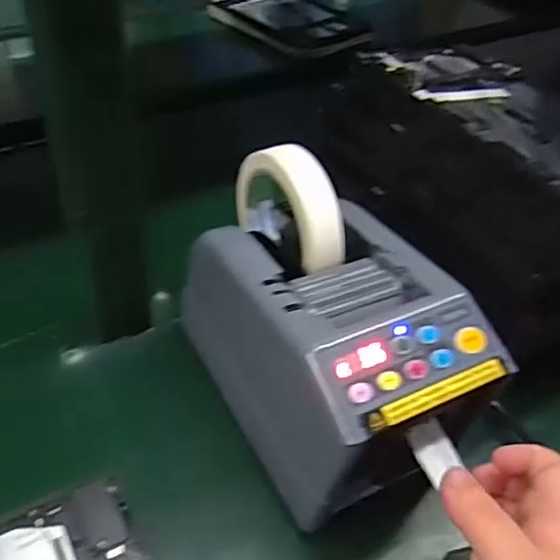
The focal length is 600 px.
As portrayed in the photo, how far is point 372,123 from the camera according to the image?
1.578 ft

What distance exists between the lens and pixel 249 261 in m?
0.347

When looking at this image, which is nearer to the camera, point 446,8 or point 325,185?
point 325,185

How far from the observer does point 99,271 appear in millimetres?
411

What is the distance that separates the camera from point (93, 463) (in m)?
0.432

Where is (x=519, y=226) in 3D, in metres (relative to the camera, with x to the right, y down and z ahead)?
(0.153, -0.034, 0.394)

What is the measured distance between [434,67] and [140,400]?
0.346m

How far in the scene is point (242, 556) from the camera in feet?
1.173

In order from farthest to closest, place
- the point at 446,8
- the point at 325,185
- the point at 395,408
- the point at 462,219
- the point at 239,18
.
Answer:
the point at 446,8 → the point at 239,18 → the point at 462,219 → the point at 325,185 → the point at 395,408

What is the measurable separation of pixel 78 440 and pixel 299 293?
0.216 meters

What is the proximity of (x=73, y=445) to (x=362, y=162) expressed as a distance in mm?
315

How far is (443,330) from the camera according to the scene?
1.041 ft

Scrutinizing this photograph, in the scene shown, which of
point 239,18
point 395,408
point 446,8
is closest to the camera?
point 395,408

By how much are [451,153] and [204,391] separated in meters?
0.239

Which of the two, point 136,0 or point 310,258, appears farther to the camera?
point 136,0

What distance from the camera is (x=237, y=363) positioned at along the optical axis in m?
0.384

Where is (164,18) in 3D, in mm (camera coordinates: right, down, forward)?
(-215, -483, 1116)

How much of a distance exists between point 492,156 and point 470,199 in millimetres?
32

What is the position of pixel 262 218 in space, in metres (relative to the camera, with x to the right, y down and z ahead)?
(-0.012, -0.044, 0.431)

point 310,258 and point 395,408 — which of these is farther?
point 310,258

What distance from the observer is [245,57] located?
107.4cm

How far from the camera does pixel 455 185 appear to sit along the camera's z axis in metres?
0.419

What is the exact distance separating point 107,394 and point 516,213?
308 mm
